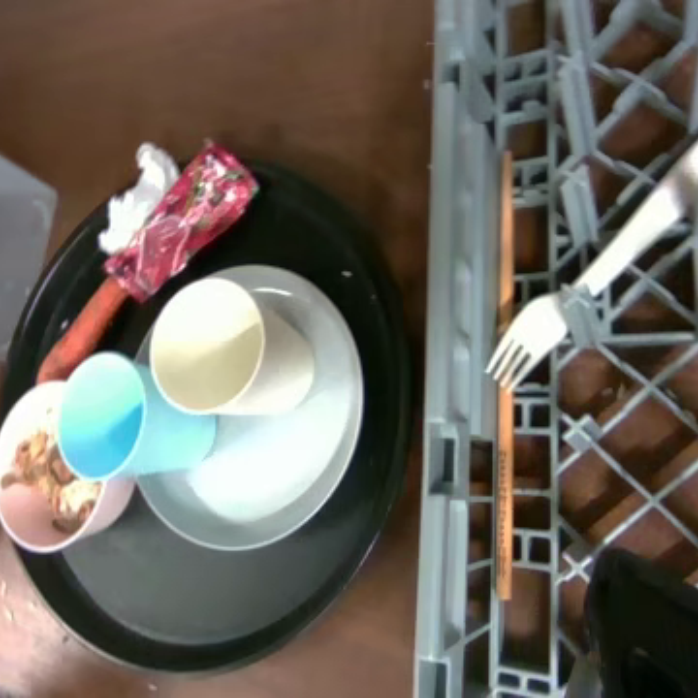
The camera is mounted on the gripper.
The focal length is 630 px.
If only the right half of the picture were kept, would the white tissue near (x=130, y=206) be cropped out? Yes.
Which way should the camera pan to bring the white tissue near (x=130, y=206) to the middle of the frame: left or right? Left.
